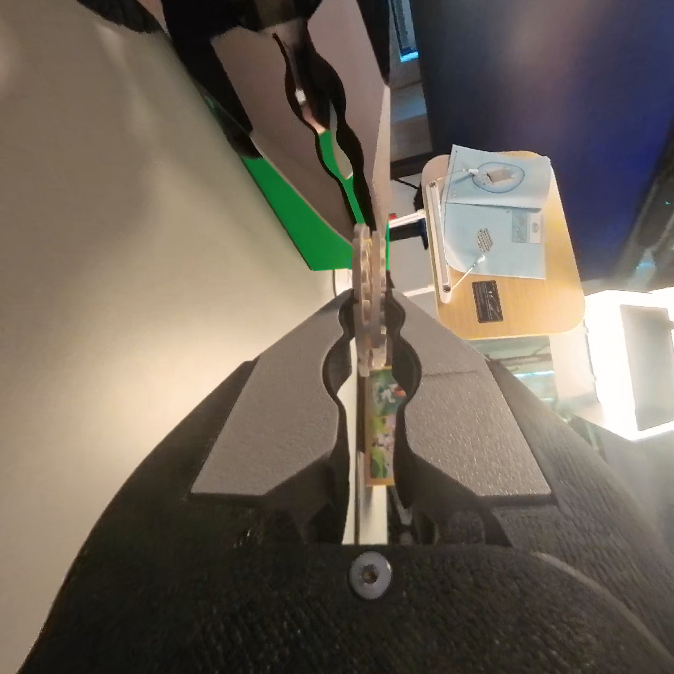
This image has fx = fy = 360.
Input: Depth of the spot at pixel (117, 298) from the viewer, in cm?
Output: Around 21.9 cm
Input: Between the spot at pixel (490, 518) and the spot at pixel (255, 91), how much farther out is the latter, in cm?
Output: Around 8.7 cm
Input: How far does the camera sit from the spot at pixel (633, 451), in cm?
Output: Around 405.6 cm
